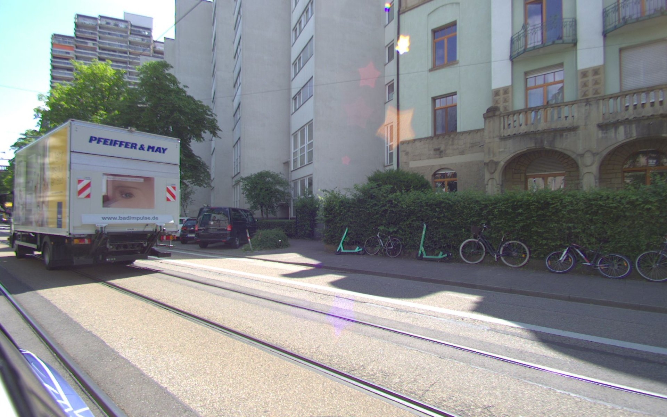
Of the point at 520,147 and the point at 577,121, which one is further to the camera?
the point at 520,147

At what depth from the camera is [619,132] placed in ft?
36.5

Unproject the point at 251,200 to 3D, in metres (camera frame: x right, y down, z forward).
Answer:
(-5.45, -0.46, 24.63)

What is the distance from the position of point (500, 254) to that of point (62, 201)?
11.1 metres

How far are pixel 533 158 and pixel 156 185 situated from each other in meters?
13.8

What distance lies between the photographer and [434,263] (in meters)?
10.3

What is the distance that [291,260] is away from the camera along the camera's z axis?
11994 millimetres

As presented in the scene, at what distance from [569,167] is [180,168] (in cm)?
1376

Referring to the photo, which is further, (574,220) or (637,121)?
(637,121)

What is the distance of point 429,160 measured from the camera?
1759cm

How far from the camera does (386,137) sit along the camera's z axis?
2530 cm

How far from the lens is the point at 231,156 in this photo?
110 ft

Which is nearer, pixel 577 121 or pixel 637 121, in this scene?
pixel 637 121

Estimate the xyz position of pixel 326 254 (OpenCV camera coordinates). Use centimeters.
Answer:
(-6, 175, 1322)

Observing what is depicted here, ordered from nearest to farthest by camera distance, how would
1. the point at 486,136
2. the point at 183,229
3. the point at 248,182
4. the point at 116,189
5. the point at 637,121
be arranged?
the point at 116,189 → the point at 183,229 → the point at 637,121 → the point at 486,136 → the point at 248,182

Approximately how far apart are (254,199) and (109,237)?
16844 millimetres

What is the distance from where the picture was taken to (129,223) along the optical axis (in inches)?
296

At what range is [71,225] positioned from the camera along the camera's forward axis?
294 inches

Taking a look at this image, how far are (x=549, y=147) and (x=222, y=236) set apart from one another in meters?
13.6

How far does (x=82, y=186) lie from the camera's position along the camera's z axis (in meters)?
7.15

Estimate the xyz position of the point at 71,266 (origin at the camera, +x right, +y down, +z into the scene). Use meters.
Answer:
(-6.30, 1.41, 8.52)

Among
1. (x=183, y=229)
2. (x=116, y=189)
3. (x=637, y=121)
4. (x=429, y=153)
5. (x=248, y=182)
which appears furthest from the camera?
(x=248, y=182)

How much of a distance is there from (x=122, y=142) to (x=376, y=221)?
8.27 meters
